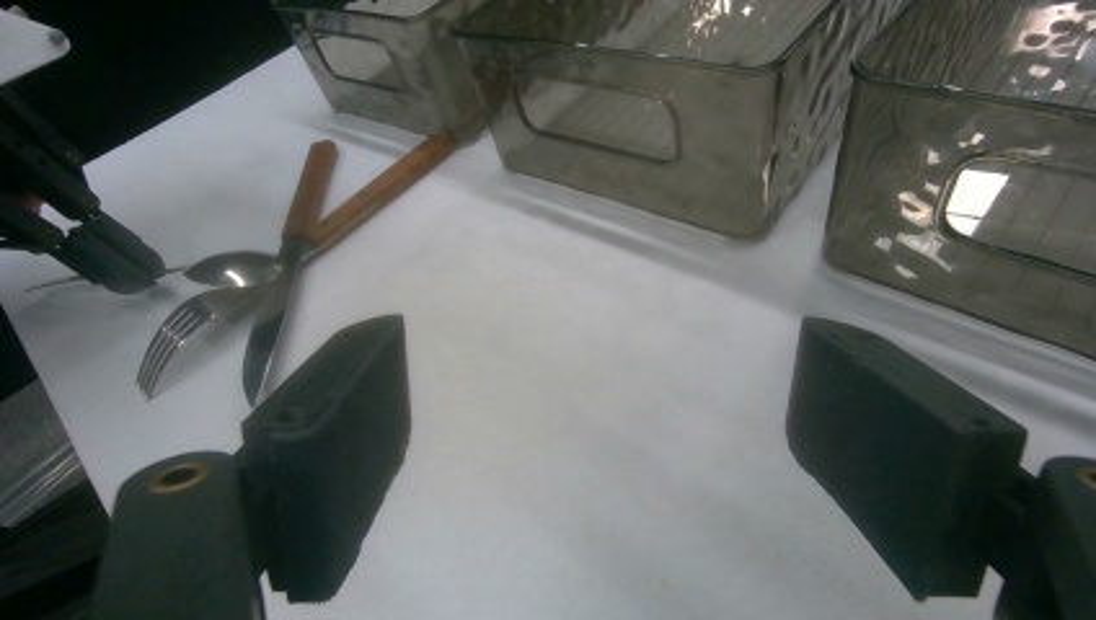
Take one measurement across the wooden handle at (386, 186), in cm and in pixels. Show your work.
True span ≈ 10.0 cm
Endpoints: (313, 243), (450, 137)
Apparent span = √((450 − 313)² + (243 − 137)²) = 173 px
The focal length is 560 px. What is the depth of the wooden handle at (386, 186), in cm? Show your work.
Distance = focal length × true span ÷ apparent span = 560 × 10.0 ÷ 173 = 32.4 cm
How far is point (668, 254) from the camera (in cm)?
24.0
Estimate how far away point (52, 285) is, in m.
0.336
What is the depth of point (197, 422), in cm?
23.7
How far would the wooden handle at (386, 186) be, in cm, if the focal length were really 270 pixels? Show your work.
Distance = focal length × true span ÷ apparent span = 270 × 10.0 ÷ 173 = 15.6 cm
